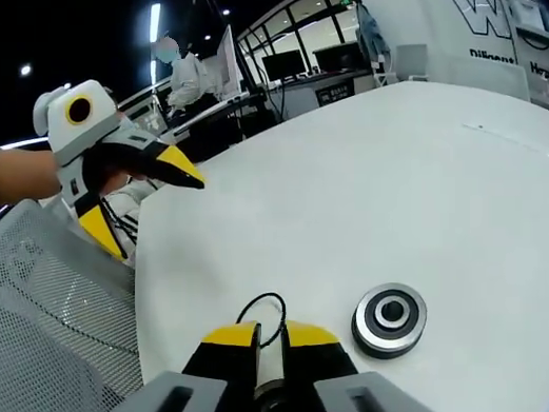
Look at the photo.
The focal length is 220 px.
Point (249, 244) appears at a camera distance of 0.22 meters.
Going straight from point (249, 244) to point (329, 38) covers 4.07 meters.
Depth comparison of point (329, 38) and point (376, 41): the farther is point (329, 38).
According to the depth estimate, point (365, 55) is 1.90 meters from the camera.
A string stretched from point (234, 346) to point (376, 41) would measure 2.59 meters.
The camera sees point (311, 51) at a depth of 3.36 meters.
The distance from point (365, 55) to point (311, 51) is 1.90 meters.
